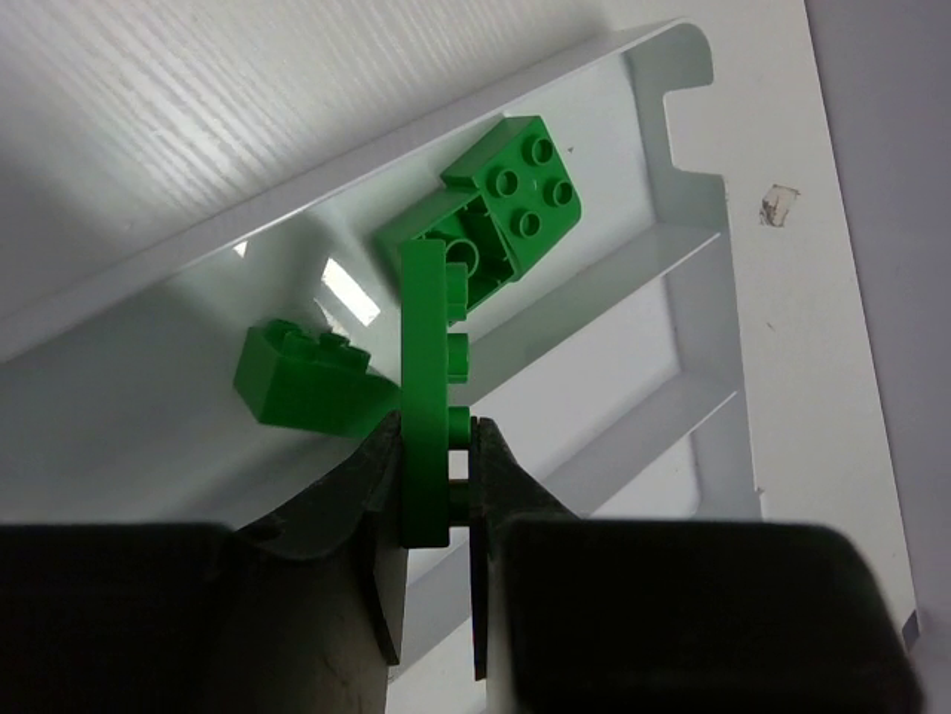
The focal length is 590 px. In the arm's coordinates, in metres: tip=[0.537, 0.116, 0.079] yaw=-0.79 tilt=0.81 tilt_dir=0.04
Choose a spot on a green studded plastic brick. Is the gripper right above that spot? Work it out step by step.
Green studded plastic brick: pixel (299, 380)
Going straight down, the gripper lands at: (394, 397)
Gap right in the image ≈ -0.028 m
Gap up in the image ≈ 0.010 m
Image right, in the arm's axes = (cos(yaw), sin(yaw)) = (cos(-0.79), sin(-0.79)) = (0.704, -0.710)
Image up, in the arm's axes = (-sin(yaw), cos(yaw)) = (0.710, 0.704)
Move = gap right · image right + gap up · image up = -0.028 · (0.704, -0.710) + 0.010 · (0.710, 0.704) = (-0.013, 0.027) m
Target = tip + move = (0.537, 0.116) + (-0.013, 0.027) = (0.524, 0.143) m
Distance to move = √((-0.013)² + 0.027²) = 0.030 m
Lined up (within 0.02 m)? 0.030 ≥ 0.02, so no
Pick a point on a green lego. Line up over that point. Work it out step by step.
Green lego: pixel (437, 427)
Going straight down, the gripper lands at: (394, 397)
Gap right in the image ≈ -0.015 m, after correcting for the viewing angle (in raw pixels, the point is right of the landing spot)
Gap up in the image ≈ 0.012 m, after correcting for the viewing angle (in raw pixels, the point is below the landing spot)
Image right, in the arm's axes = (cos(yaw), sin(yaw)) = (cos(-0.79), sin(-0.79)) = (0.704, -0.710)
Image up, in the arm's axes = (-sin(yaw), cos(yaw)) = (0.710, 0.704)
Move = gap right · image right + gap up · image up = -0.015 · (0.704, -0.710) + 0.012 · (0.710, 0.704) = (-0.002, 0.019) m
Target = tip + move = (0.537, 0.116) + (-0.002, 0.019) = (0.535, 0.135) m
Distance to move = √((-0.002)² + 0.019²) = 0.019 m
Lined up before the move (within 0.02 m)? 0.019 < 0.02, so yes
